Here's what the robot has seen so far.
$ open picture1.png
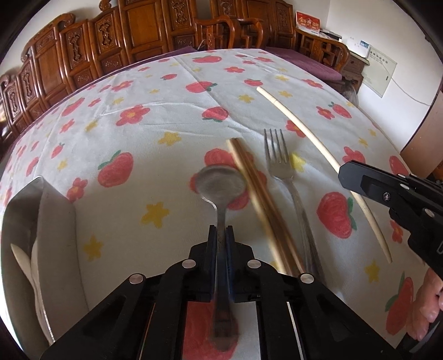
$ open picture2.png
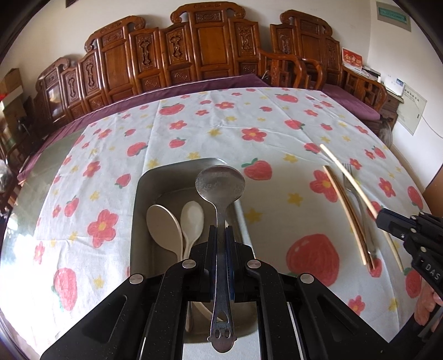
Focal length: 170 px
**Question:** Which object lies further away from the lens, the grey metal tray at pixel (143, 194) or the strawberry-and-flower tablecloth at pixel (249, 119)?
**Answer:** strawberry-and-flower tablecloth

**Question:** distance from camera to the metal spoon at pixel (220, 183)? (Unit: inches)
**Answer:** 5.8

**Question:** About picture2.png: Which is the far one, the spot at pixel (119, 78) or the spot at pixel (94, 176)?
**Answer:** spot at pixel (119, 78)

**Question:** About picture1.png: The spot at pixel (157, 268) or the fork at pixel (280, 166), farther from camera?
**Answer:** fork at pixel (280, 166)

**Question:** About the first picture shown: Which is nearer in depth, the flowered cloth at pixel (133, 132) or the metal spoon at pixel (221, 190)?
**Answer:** metal spoon

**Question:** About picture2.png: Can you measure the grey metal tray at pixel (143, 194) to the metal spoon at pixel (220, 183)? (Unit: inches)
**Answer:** 4.7

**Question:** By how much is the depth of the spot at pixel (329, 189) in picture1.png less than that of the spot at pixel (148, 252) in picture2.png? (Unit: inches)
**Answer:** 1.4

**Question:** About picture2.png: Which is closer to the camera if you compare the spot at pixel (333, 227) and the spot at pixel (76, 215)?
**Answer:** spot at pixel (333, 227)

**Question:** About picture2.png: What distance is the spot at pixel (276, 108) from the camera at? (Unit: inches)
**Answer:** 17.0

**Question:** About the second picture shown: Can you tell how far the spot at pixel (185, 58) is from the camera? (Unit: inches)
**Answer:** 35.2

